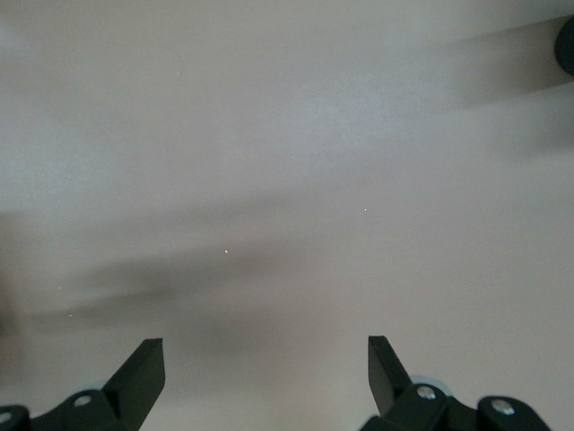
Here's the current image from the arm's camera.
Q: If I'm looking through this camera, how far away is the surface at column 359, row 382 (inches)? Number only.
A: 24.8
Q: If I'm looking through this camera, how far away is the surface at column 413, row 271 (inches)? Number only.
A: 23.3
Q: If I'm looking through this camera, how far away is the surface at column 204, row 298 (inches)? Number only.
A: 24.2
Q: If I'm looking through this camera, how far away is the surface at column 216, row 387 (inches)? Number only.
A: 25.3
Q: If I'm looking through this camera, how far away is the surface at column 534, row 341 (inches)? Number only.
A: 23.8
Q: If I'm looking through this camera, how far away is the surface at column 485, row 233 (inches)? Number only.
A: 22.7
